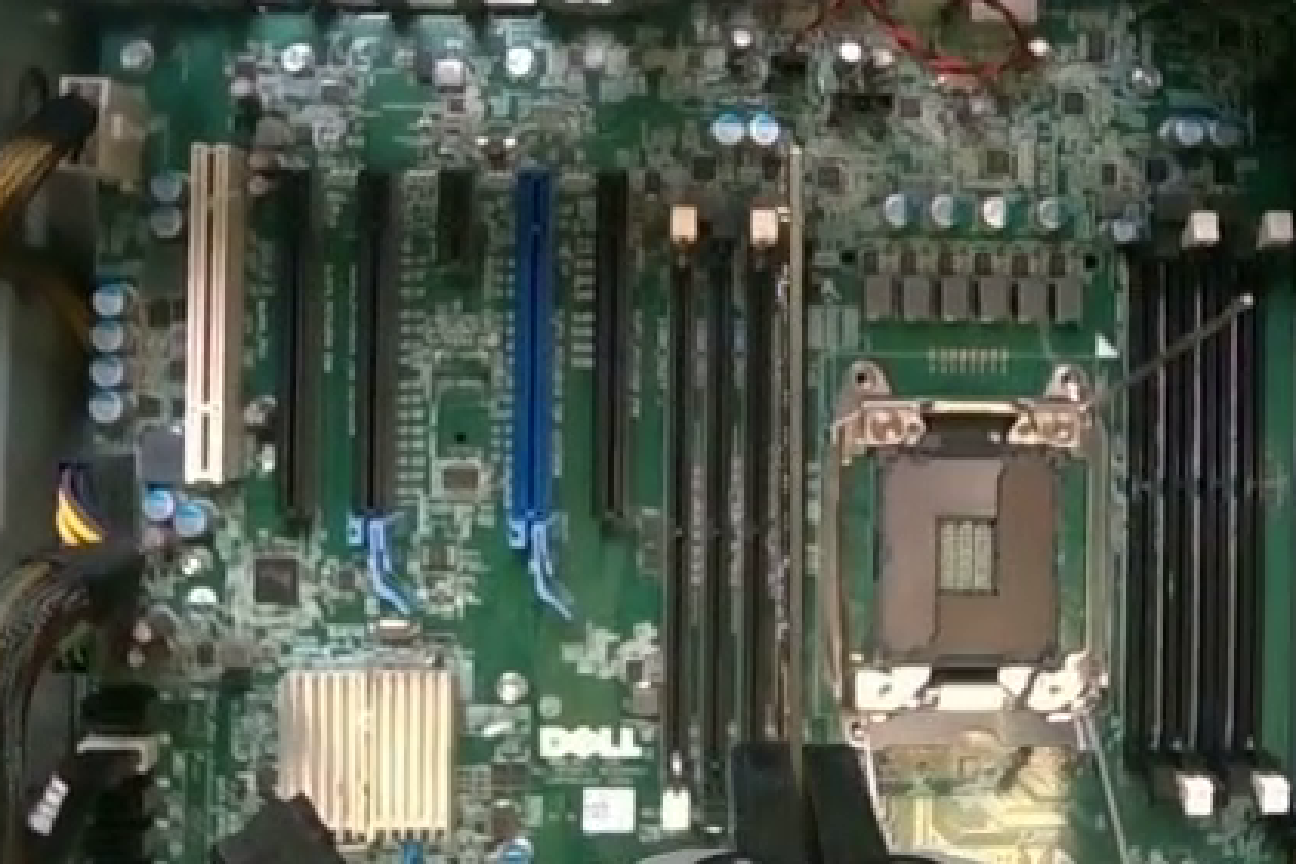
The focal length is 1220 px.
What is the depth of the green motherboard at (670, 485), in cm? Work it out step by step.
True span ≈ 30.5 cm
Edge pixels: (143, 528), (1287, 435)
Apparent span = √((1287 - 143)² + (528 - 435)²) = 1148 px
Depth = focal length × true span / apparent span = 1220 × 30.5 / 1148 = 32.4 cm
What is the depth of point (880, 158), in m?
0.328
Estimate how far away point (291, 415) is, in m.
0.311
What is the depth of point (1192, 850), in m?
0.328
